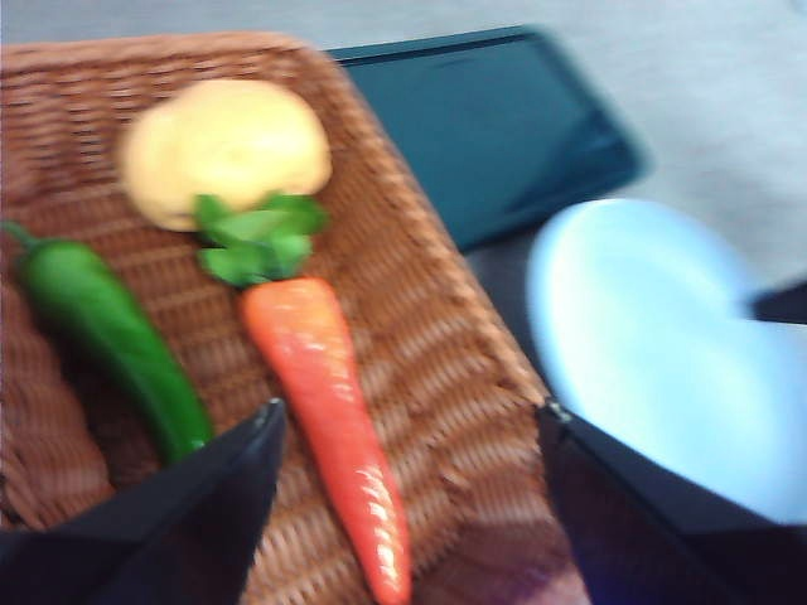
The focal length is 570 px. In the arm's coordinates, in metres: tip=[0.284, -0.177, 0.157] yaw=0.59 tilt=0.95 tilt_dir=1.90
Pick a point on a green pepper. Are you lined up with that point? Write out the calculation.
Green pepper: at (115, 333)
Where the gripper would land if lowered vertically: (303, 526)
Offset right in the picture: about -0.084 m
Offset up in the picture: about 0.059 m
Picture right, in the arm's axes = (cos(yaw), sin(yaw)) = (cos(0.59), sin(0.59)) = (0.831, 0.556)
Picture up, in the arm's axes = (-sin(yaw), cos(yaw)) = (-0.556, 0.831)
Move = offset right * picture right + offset up * picture up = -0.084 * (0.831, 0.556) + 0.059 * (-0.556, 0.831) = (-0.103, 0.002) m
Target = tip + move = (0.284, -0.177) + (-0.103, 0.002) = (0.181, -0.175) m
Distance to move = sqrt((-0.103)^2 + 0.002^2) = 0.103 m
Lined up (within 0.02 m)? 0.103 >= 0.02, so no
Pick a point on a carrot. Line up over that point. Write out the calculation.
Carrot: at (325, 409)
Where the gripper would land if lowered vertically: (303, 526)
Offset right in the picture: about -0.001 m
Offset up in the picture: about 0.039 m
Picture right, in the arm's axes = (cos(yaw), sin(yaw)) = (cos(0.59), sin(0.59)) = (0.831, 0.556)
Picture up, in the arm's axes = (-sin(yaw), cos(yaw)) = (-0.556, 0.831)
Move = offset right * picture right + offset up * picture up = -0.001 * (0.831, 0.556) + 0.039 * (-0.556, 0.831) = (-0.023, 0.032) m
Target = tip + move = (0.284, -0.177) + (-0.023, 0.032) = (0.261, -0.145) m
Distance to move = sqrt((-0.023)^2 + 0.032^2) = 0.039 m
Already lined up (within 0.02 m)? 0.039 >= 0.02, so no
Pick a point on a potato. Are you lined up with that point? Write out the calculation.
Potato: at (228, 144)
Where the gripper would land if lowered vertically: (303, 526)
Offset right in the picture: about -0.057 m
Offset up in the picture: about 0.137 m
Picture right, in the arm's axes = (cos(yaw), sin(yaw)) = (cos(0.59), sin(0.59)) = (0.831, 0.556)
Picture up, in the arm's axes = (-sin(yaw), cos(yaw)) = (-0.556, 0.831)
Move = offset right * picture right + offset up * picture up = -0.057 * (0.831, 0.556) + 0.137 * (-0.556, 0.831) = (-0.124, 0.082) m
Target = tip + move = (0.284, -0.177) + (-0.124, 0.082) = (0.160, -0.095) m
Distance to move = sqrt((-0.124)^2 + 0.082^2) = 0.149 m
Lined up (within 0.02 m)? 0.149 >= 0.02, so no
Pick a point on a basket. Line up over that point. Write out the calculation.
Basket: at (429, 342)
Where the gripper would land if lowered vertically: (303, 526)
Offset right in the picture: about 0.046 m
Offset up in the picture: about 0.080 m
Picture right, in the arm's axes = (cos(yaw), sin(yaw)) = (cos(0.59), sin(0.59)) = (0.831, 0.556)
Picture up, in the arm's axes = (-sin(yaw), cos(yaw)) = (-0.556, 0.831)
Move = offset right * picture right + offset up * picture up = 0.046 * (0.831, 0.556) + 0.080 * (-0.556, 0.831) = (-0.006, 0.092) m
Target = tip + move = (0.284, -0.177) + (-0.006, 0.092) = (0.278, -0.085) m
Distance to move = sqrt((-0.006)^2 + 0.092^2) = 0.092 m
Already lined up (within 0.02 m)? 0.092 >= 0.02, so no
